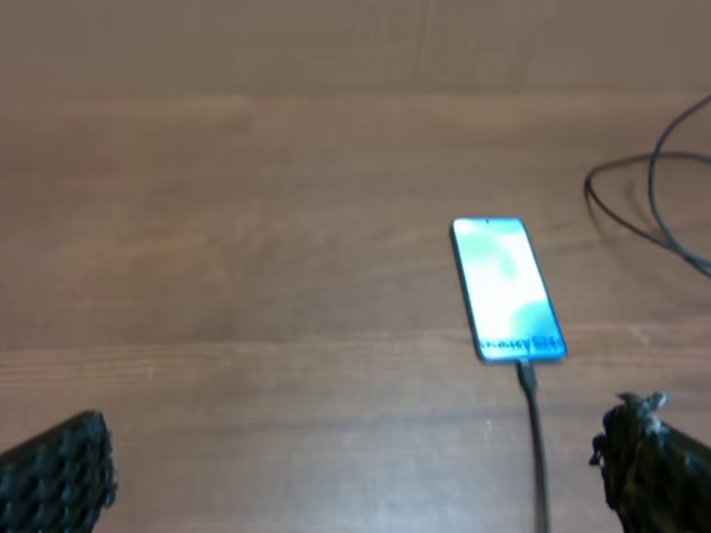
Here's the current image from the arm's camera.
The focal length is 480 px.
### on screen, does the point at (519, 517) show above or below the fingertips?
Below.

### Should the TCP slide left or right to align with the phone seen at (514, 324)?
Right.

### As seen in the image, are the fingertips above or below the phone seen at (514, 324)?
Below.

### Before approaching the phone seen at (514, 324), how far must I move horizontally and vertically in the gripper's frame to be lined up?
15.0 cm to the right, 15.8 cm down.

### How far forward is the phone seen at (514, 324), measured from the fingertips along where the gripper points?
Around 28.5 cm.

